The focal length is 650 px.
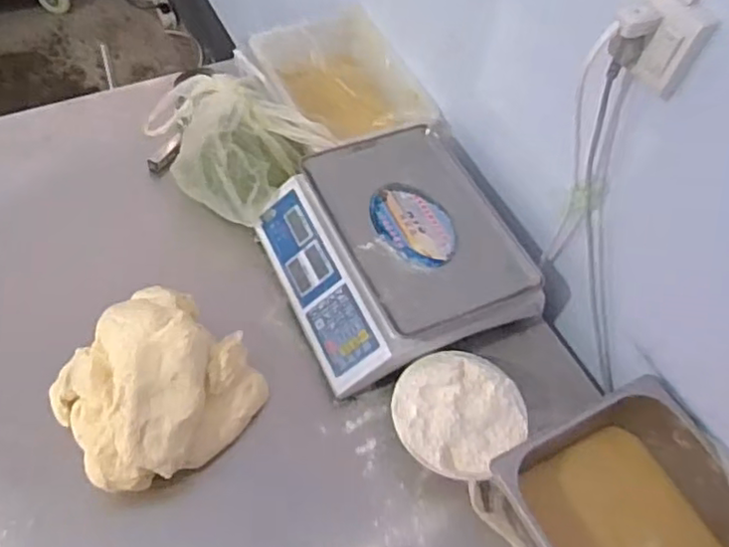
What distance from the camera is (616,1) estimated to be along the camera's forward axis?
72.3cm

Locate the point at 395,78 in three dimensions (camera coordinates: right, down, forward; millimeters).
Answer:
(53, -343, 1148)

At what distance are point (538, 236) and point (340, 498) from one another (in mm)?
468

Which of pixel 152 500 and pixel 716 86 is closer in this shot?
pixel 716 86

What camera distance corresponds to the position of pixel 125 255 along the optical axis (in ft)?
3.370

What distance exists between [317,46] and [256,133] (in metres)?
0.290

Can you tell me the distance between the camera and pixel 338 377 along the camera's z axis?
86.7 centimetres

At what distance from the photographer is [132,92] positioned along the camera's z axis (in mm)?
1090

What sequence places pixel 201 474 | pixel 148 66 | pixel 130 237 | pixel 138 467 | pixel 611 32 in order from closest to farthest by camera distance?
1. pixel 611 32
2. pixel 138 467
3. pixel 201 474
4. pixel 130 237
5. pixel 148 66

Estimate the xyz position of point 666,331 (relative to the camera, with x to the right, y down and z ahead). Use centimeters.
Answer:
(38.4, 7.4, 85.6)

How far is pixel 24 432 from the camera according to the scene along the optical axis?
0.804 m

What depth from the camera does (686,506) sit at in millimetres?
828

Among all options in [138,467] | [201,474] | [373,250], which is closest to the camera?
[138,467]

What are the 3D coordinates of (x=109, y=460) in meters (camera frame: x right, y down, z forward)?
(-0.297, 0.219, 0.741)

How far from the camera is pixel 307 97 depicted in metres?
1.142

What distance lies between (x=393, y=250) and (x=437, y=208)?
0.102 m

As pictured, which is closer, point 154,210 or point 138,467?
point 138,467

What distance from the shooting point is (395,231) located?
3.047 ft

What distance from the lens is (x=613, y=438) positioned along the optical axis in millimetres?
874

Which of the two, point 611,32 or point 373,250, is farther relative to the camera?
point 373,250

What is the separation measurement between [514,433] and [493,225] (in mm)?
294

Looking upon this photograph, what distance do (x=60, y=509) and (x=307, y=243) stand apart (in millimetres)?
477

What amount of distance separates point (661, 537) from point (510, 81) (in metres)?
0.615
